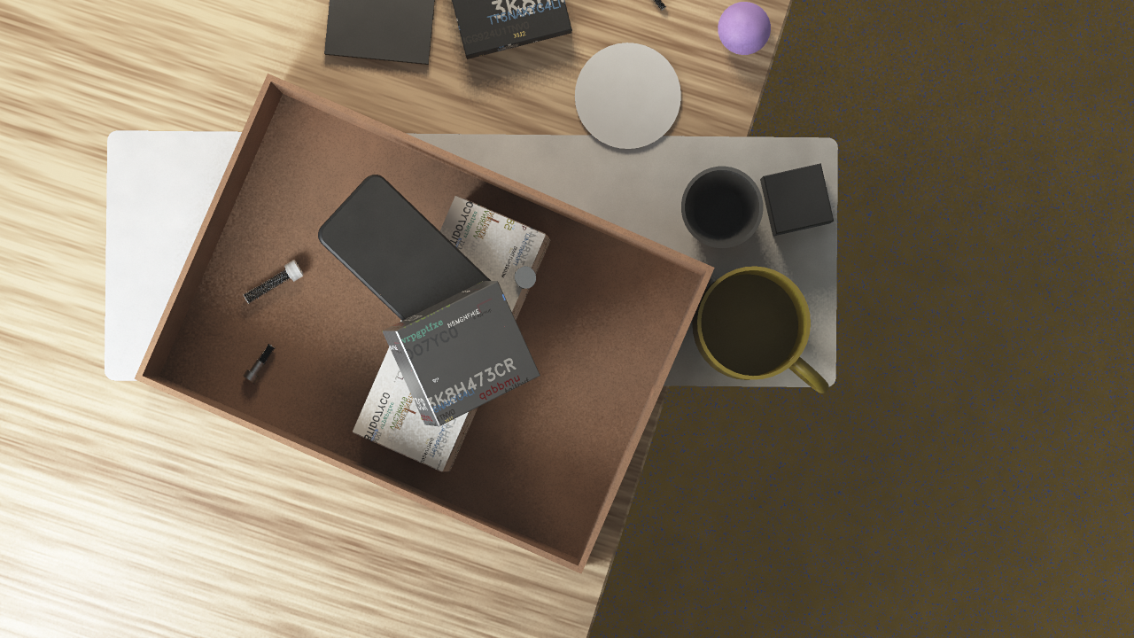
Give me the width of the cube seen at 796,199, please. Tell me briefly. The width of the cube seen at 796,199 is 0.05 m.
Estimate the distance between the camera and the cube seen at 796,199. Use a full sentence. The cube seen at 796,199 is at a depth of 2.84 m.
What's the coaster seen at 627,96's width? Use a full sentence. To grasp the coaster seen at 627,96, the gripper must open about 0.09 m.
What's the 3D distance the coaster seen at 627,96 to the bolt seen at 258,365? Use a full sentence. The distance separating the coaster seen at 627,96 and the bolt seen at 258,365 is roughly 0.37 m.
What is the depth value of the mug seen at 755,326? Use a full sentence. Seen from the camera, the mug seen at 755,326 lies at a depth of 2.89 m.
distance camera the coaster seen at 627,96
Use a full sentence. The z-distance from the camera to the coaster seen at 627,96 is 2.89 m.
